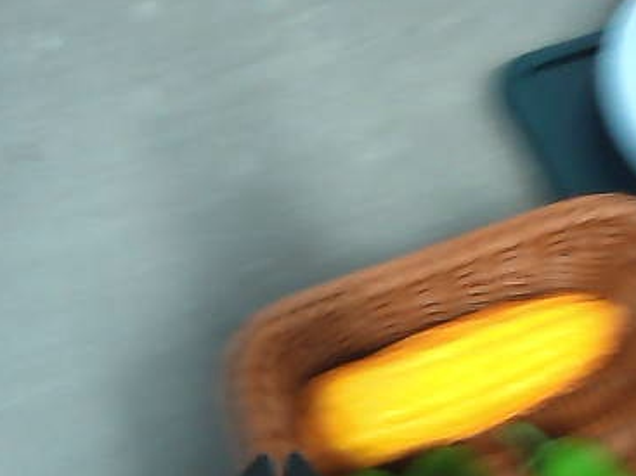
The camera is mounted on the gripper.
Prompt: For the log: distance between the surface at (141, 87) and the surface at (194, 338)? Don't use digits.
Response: eighteen centimetres

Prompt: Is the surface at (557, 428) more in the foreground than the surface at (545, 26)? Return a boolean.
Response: true

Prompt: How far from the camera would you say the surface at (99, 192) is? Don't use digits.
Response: forty-five centimetres

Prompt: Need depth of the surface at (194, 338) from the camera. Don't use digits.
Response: forty centimetres

